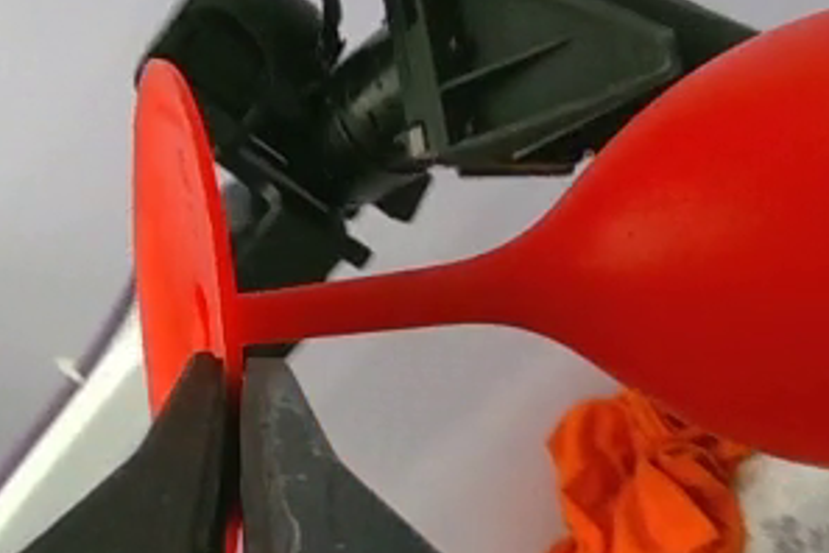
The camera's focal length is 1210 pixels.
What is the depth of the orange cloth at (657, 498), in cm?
83.8
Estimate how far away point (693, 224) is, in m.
0.147
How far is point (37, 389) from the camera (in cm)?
89.1
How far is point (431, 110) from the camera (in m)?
0.396
